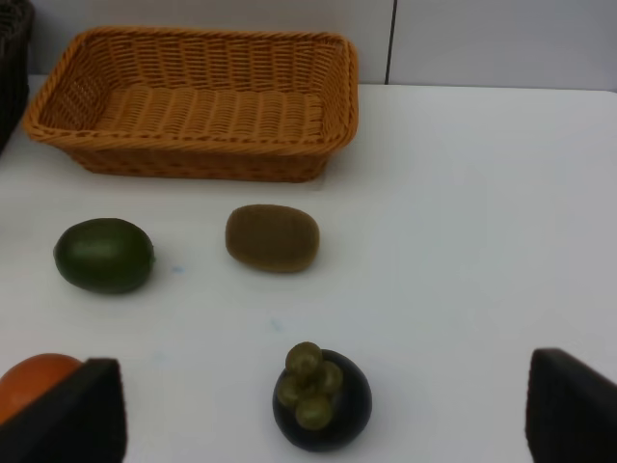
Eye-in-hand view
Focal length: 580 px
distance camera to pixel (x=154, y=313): 449mm
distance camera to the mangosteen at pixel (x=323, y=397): 348mm
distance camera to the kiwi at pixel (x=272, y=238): 456mm
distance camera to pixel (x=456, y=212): 516mm
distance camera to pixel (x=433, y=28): 605mm
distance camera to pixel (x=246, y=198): 533mm
